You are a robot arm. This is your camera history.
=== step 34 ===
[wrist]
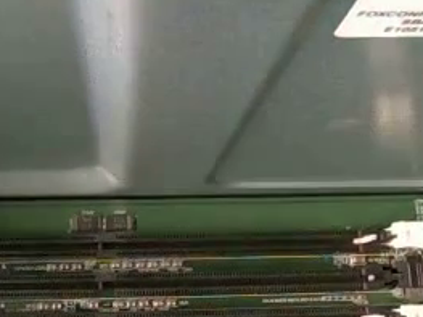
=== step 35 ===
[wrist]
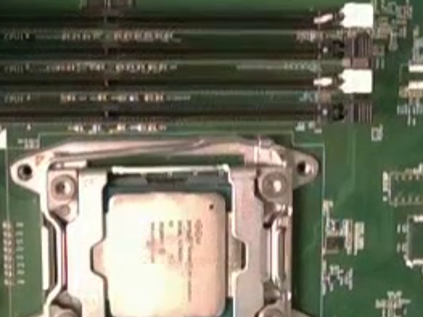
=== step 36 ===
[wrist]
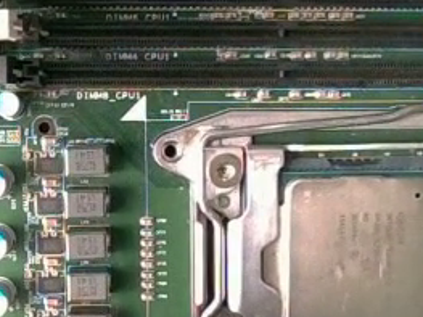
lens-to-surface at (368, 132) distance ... 17.1 centimetres
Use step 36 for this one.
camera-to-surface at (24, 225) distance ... 16.2 centimetres
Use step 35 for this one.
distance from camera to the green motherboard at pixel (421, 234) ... 23.4 centimetres
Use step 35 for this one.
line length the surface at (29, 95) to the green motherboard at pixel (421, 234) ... 14.6 centimetres
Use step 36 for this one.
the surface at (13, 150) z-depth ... 16.1 centimetres
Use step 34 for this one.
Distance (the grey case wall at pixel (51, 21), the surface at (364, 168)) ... 9.8 centimetres
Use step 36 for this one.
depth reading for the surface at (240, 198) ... 16.5 centimetres
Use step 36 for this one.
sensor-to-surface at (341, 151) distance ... 16.9 centimetres
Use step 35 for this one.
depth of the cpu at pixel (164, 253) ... 21.4 centimetres
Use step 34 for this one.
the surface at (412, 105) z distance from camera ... 11.4 centimetres
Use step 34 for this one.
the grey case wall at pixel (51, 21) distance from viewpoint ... 8.1 centimetres
